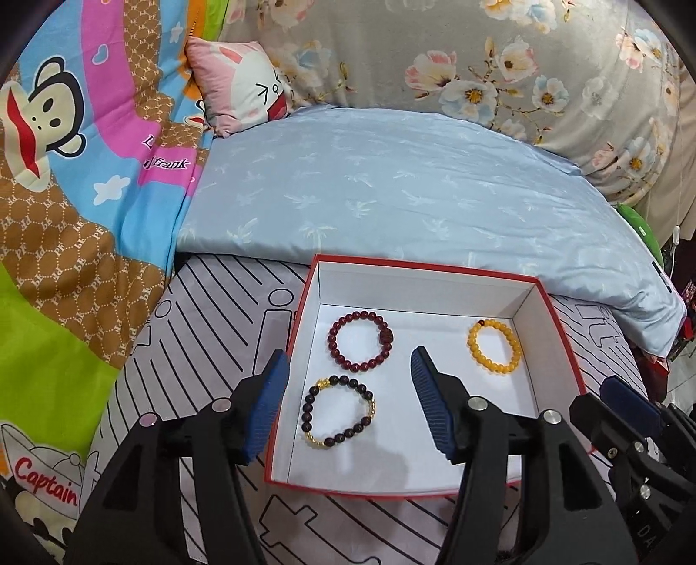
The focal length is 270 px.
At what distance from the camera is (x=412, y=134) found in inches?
26.43

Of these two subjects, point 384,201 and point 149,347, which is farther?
point 384,201

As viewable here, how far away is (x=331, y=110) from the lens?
0.771m

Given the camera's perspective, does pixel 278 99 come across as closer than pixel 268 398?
No

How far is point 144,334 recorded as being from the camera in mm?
228

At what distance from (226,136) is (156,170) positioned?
34.7 centimetres

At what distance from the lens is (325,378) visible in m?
0.213

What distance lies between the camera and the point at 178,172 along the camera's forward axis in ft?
1.148

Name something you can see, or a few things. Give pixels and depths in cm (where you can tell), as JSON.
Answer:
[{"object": "pale blue quilt", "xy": [392, 187], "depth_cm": 40.1}, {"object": "red box", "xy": [561, 335], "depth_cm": 18.1}, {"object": "dark bead bracelet", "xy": [339, 411]}, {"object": "grey bedcover", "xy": [209, 313], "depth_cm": 25.5}]

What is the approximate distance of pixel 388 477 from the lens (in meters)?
0.158

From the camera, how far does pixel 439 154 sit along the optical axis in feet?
1.877

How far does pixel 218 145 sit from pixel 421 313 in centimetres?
61.6

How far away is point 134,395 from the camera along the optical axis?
6.90 inches

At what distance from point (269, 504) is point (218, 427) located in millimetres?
141

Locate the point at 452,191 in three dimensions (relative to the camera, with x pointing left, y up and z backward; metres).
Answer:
(-0.179, 0.155, -0.416)

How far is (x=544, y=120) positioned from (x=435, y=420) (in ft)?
3.880

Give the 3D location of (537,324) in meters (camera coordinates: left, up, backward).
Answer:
(-0.193, -0.043, -0.220)

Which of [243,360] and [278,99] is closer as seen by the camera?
[243,360]
